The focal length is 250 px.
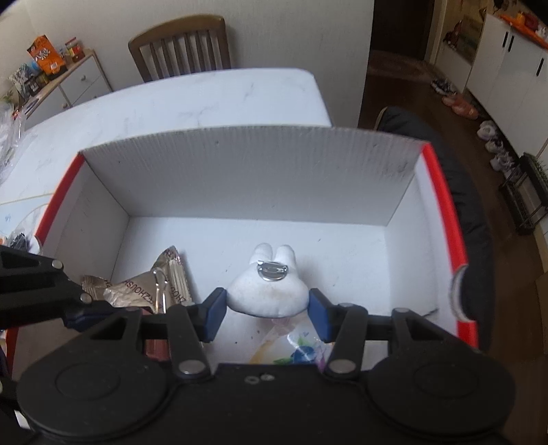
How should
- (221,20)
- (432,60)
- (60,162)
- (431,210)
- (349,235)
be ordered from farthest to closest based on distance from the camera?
(432,60) → (221,20) → (60,162) → (349,235) → (431,210)

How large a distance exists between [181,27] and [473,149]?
6.192 feet

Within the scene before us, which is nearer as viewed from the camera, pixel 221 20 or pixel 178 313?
pixel 178 313

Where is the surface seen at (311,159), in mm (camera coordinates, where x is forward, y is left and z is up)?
(168, -30, 51)

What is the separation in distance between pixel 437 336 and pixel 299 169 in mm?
142

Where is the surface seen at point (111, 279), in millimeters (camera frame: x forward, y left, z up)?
(222, 161, -47)

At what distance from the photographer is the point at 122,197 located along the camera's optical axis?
0.225 metres

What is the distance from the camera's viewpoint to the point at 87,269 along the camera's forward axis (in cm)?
18.8

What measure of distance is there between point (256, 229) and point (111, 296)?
0.142 meters

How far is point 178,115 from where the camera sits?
35.4 cm

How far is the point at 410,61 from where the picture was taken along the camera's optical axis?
6.263 feet

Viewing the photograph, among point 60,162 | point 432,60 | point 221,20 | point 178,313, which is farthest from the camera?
point 432,60

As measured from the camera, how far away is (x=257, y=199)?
215 mm

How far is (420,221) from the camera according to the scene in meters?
0.149

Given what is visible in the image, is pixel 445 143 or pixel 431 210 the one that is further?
pixel 445 143

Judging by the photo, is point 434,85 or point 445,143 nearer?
point 445,143

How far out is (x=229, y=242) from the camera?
0.233 metres

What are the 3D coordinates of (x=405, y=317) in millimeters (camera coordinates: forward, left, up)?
(82, -51, -31)

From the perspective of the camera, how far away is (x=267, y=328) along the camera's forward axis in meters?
0.193

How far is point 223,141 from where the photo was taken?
162mm

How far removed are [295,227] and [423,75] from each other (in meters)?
2.636

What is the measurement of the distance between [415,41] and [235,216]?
2968 millimetres

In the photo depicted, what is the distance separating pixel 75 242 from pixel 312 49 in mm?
1117
